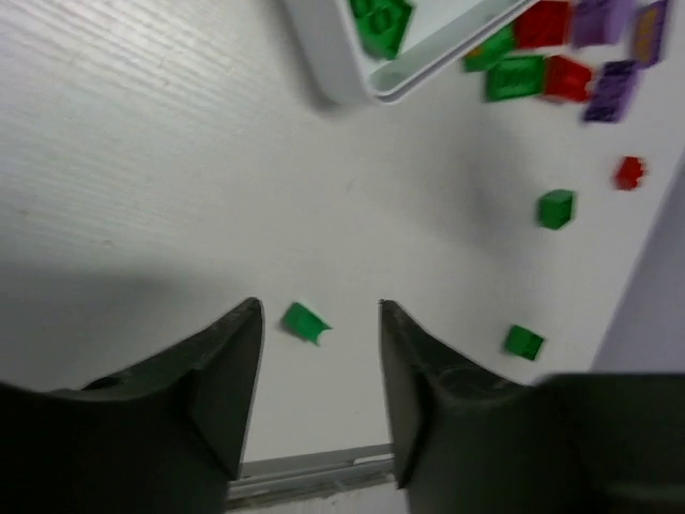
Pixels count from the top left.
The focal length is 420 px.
Relative to the green lego near (554, 206), is the camera's pointing error a rightward one? -> no
For someone standing behind the camera and looking the same way, is the green lego near (554, 206) to their left or right? -> right
